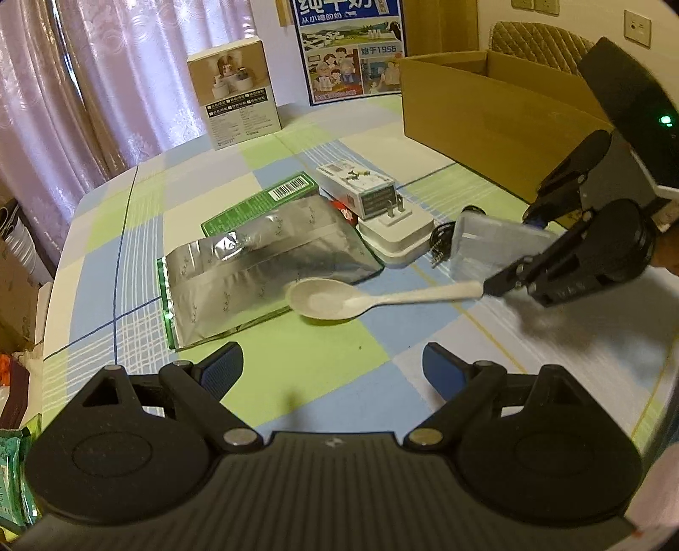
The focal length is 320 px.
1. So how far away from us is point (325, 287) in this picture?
about 25.4 cm
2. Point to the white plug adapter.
(399, 233)
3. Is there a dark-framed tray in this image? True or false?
false
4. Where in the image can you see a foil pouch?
(262, 275)
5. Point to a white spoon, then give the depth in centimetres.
(339, 299), 25.4 cm
